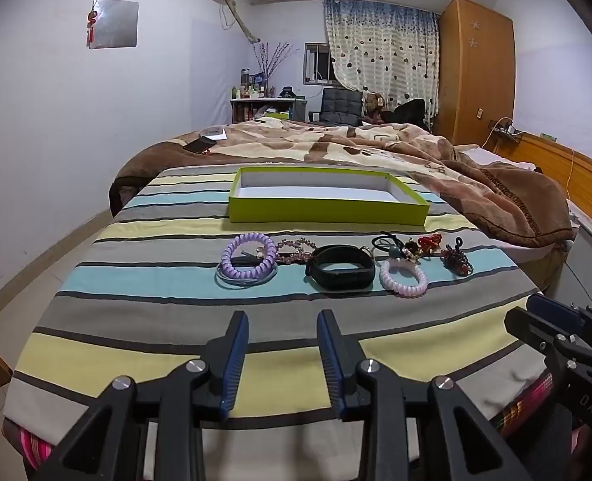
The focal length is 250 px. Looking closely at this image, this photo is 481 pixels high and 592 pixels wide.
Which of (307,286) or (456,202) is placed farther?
(456,202)

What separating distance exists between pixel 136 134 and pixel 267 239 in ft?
5.619

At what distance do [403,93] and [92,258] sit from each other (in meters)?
2.952

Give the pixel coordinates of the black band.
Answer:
(341, 267)

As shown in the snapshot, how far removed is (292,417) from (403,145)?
131.4cm

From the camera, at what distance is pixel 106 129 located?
1.119 meters

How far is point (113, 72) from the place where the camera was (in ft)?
3.278

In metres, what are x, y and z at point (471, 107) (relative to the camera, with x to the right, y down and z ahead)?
(1.430, -1.083, 1.461)

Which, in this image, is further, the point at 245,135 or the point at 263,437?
the point at 245,135

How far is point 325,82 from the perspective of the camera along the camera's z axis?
2463 millimetres

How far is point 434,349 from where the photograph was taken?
15.8 centimetres

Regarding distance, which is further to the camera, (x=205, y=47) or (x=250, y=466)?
(x=205, y=47)

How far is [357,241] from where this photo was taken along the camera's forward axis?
29.2 cm

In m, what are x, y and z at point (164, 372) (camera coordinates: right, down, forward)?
(-0.084, 0.084, 0.130)

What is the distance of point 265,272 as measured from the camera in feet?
0.732

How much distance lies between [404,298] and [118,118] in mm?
1769

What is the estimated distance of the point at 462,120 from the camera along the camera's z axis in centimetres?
155.0

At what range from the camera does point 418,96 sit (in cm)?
216.7
